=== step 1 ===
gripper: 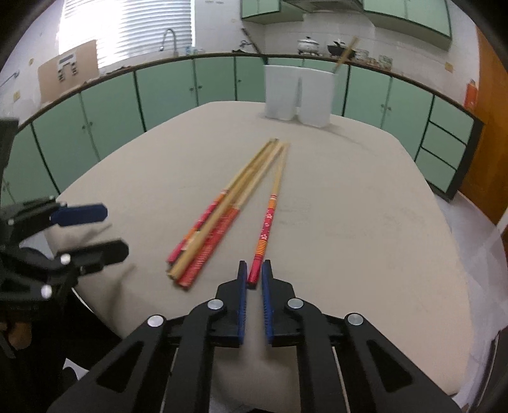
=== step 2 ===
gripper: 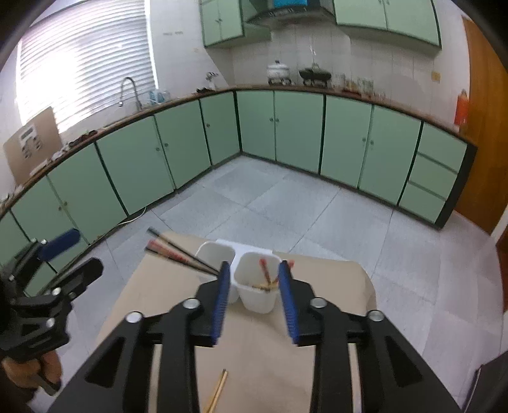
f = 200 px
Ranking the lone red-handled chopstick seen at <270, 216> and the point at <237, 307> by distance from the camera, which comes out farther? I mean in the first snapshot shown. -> the lone red-handled chopstick seen at <270, 216>
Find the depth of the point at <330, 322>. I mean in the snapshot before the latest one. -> 7.2 cm
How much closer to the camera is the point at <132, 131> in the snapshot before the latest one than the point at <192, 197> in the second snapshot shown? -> 39.7 cm
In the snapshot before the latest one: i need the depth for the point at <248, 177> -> 19.9 cm
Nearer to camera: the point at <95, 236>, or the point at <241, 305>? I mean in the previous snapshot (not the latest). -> the point at <241, 305>
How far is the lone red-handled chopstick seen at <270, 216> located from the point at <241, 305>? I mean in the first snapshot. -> 9.2 cm
